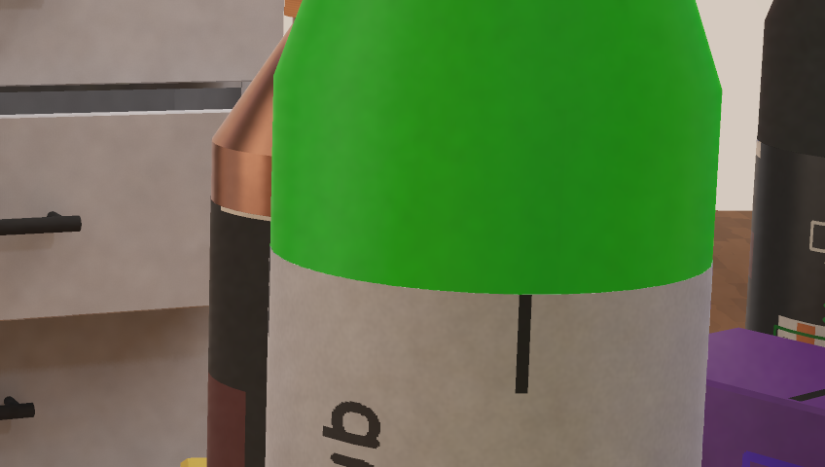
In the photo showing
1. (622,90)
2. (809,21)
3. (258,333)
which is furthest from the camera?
(258,333)

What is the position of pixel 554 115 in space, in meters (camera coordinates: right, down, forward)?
(0.017, -0.014, 0.249)

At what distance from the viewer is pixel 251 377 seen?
1.598 ft

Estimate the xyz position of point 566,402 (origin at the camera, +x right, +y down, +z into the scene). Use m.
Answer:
(0.019, 0.021, 0.256)

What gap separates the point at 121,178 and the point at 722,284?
9.373 ft

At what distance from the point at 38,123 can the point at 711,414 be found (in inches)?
44.95

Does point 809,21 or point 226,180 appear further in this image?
point 226,180

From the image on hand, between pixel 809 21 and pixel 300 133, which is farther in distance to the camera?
pixel 809 21

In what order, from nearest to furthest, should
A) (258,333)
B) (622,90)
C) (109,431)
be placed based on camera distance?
(622,90) < (258,333) < (109,431)

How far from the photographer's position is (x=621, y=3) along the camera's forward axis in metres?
0.255

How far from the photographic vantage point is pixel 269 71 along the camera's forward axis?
490 millimetres

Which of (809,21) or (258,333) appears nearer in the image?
(809,21)

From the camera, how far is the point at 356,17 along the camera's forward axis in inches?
10.14

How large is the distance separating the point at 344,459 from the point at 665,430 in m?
0.041

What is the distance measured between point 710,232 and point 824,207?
0.119 meters

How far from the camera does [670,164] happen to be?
258 millimetres

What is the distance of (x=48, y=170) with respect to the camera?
1.435 metres

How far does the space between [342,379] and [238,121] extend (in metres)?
0.234

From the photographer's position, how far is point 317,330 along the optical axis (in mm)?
264

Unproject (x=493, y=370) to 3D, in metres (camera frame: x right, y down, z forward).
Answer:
(0.010, 0.017, 0.254)

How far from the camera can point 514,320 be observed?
0.830ft

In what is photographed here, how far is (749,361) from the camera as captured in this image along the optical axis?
345 millimetres
